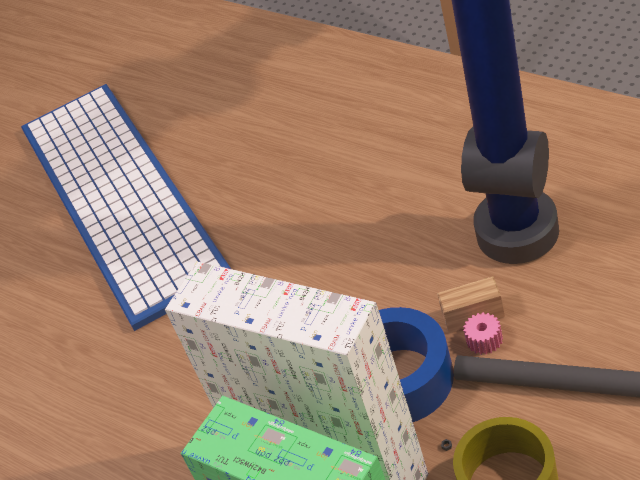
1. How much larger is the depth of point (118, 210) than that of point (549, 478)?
0.4 m
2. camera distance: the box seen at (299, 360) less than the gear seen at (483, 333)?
yep
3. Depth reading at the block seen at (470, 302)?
1.3 m
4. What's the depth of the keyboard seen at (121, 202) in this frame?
1.6 m
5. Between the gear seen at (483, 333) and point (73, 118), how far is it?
0.7 m
